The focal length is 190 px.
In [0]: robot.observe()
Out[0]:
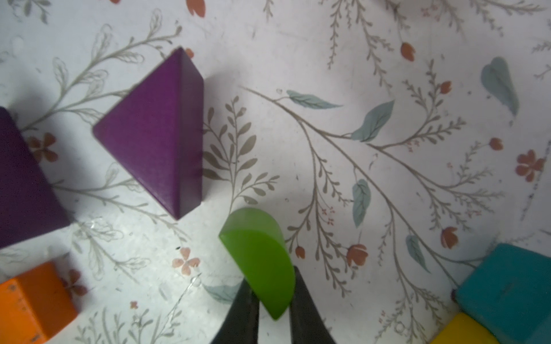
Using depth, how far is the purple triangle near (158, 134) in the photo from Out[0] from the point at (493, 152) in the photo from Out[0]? 16.8 cm.
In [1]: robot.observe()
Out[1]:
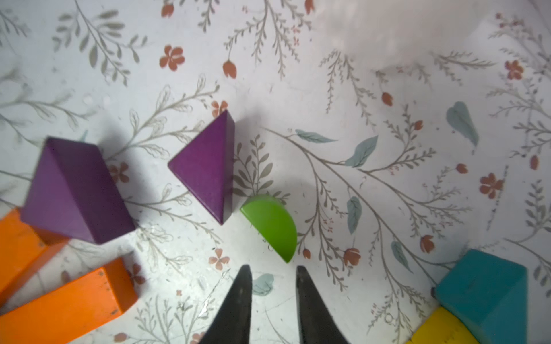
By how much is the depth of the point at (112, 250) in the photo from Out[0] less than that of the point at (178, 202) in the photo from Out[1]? 3.3 cm.
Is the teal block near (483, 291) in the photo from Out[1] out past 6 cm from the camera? Yes.
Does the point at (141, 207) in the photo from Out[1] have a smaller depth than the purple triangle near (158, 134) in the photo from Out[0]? No.
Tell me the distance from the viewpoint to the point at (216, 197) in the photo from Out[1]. 9.9 cm.
